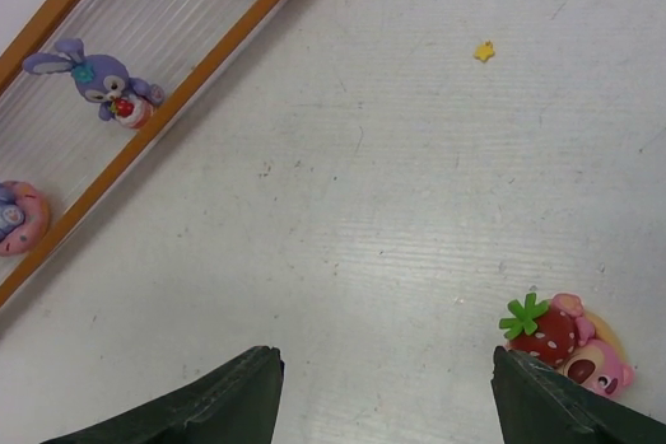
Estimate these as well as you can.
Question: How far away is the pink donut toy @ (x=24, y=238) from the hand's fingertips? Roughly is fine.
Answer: approx 37cm

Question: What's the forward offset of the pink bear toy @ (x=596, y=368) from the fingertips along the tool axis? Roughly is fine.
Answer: Approx. 3cm.

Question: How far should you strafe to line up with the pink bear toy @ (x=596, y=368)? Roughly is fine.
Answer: It's 10cm right.

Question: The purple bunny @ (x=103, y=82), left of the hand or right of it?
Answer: Left!

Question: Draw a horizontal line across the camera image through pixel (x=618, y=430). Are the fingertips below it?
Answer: No.

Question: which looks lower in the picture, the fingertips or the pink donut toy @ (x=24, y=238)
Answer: In the picture, the fingertips appear lower than the pink donut toy @ (x=24, y=238).

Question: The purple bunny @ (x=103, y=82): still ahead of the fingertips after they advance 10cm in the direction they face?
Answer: yes

